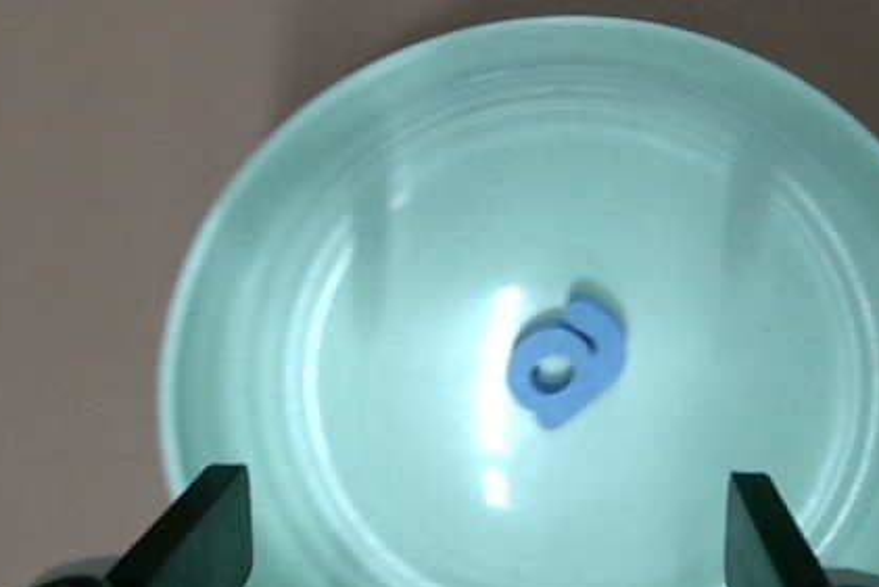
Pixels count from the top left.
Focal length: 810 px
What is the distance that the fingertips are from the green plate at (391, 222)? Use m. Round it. 0.08 m
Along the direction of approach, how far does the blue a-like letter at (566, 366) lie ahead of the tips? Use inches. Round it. 2 in
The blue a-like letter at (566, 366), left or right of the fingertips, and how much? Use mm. 17 mm right
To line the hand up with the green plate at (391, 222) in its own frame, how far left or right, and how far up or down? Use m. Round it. 0.03 m left and 0.05 m up
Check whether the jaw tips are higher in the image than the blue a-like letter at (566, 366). no
